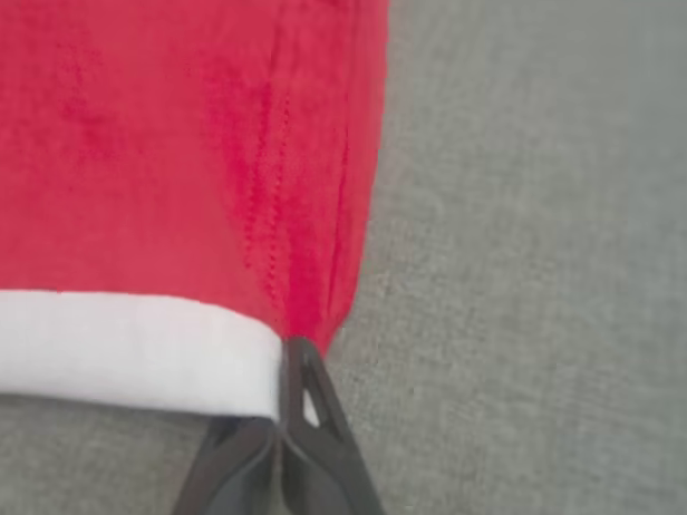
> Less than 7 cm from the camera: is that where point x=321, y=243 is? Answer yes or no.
No.
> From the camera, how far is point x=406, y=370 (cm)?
10.1 cm.
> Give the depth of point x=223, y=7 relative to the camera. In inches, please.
5.1 in.
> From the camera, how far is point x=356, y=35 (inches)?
5.3 in.
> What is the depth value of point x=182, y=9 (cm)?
12.8 cm.
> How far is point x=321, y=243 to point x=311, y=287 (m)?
0.009 m.
